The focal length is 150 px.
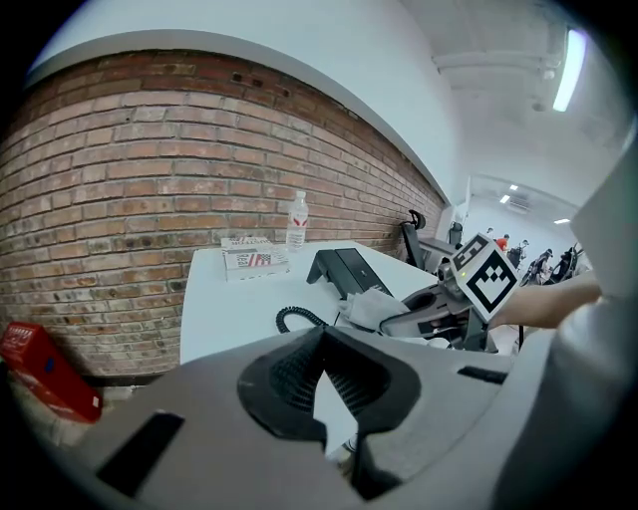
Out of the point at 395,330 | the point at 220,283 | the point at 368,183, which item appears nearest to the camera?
the point at 395,330

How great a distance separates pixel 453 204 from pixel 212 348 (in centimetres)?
330.7

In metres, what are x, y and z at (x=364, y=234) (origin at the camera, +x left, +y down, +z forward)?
(-0.298, -0.134, 1.001)

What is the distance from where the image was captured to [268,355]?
0.206 feet

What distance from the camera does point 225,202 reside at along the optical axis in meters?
0.460

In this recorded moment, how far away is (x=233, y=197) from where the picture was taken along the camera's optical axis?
0.471 metres

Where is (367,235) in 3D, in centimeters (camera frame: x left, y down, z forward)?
(-32.7, -13.1, 102.6)

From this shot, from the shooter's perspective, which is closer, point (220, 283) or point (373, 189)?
point (220, 283)

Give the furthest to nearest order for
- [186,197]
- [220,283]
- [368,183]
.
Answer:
[368,183] > [186,197] > [220,283]

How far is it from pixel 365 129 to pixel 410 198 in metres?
0.862

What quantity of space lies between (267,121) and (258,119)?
0.035 metres

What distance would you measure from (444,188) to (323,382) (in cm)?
225.8

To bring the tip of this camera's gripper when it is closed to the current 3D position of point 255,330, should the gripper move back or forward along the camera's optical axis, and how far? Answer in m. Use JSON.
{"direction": "forward", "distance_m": 0.106}

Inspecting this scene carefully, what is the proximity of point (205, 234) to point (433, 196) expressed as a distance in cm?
242.2

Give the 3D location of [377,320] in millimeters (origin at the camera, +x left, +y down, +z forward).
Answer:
(-89, 105, 219)

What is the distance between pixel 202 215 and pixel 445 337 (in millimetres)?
697

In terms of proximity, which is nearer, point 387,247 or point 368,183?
point 368,183

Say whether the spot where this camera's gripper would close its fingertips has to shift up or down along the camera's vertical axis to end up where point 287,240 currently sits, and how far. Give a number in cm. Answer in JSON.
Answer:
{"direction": "up", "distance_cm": 10.5}

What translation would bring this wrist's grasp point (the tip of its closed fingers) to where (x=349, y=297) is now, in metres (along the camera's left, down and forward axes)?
(-0.042, 0.021, 0.142)

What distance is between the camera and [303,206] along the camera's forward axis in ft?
1.702

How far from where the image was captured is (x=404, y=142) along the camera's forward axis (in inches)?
29.09

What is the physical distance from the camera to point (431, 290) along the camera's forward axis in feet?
0.672

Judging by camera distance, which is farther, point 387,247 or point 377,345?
point 387,247

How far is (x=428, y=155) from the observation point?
95.4 cm

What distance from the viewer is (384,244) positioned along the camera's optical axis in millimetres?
1231

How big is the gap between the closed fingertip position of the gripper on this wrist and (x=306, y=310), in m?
0.166

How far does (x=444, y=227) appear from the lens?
2.268m
